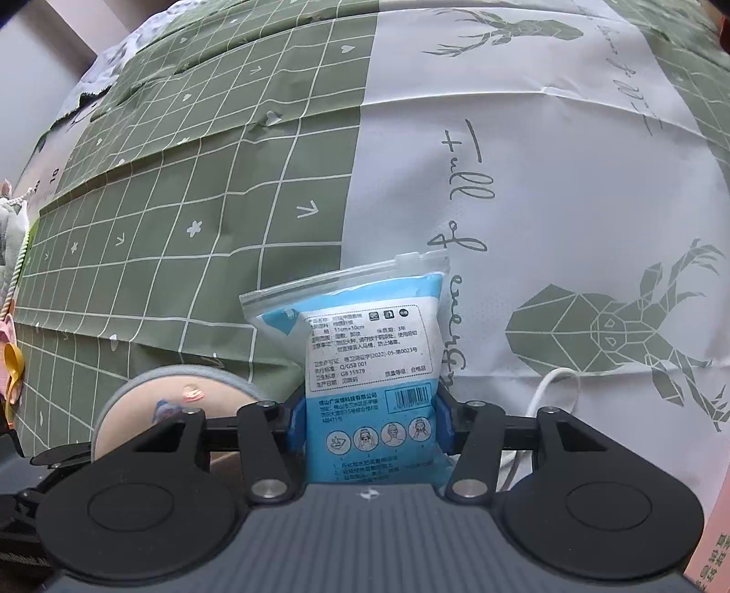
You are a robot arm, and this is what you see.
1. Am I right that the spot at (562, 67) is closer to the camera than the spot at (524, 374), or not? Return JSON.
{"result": false}
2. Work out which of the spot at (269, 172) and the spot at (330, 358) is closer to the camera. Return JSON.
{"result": "spot at (330, 358)"}
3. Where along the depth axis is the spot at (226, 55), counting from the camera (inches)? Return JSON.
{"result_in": 12.0}
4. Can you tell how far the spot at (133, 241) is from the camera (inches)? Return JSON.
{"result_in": 9.4}
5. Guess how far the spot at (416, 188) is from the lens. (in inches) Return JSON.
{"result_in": 7.4}
